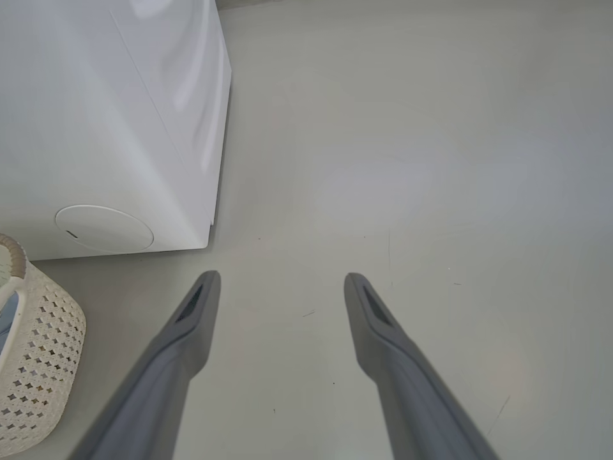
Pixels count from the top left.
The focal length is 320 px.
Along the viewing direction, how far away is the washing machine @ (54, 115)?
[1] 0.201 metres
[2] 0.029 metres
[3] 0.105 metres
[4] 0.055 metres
1

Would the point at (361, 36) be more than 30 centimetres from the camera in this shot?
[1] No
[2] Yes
2

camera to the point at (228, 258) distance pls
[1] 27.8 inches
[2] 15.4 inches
2

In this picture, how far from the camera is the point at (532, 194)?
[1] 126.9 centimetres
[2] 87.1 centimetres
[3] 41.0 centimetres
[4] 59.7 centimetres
3

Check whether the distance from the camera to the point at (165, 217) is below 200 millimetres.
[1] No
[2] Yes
1

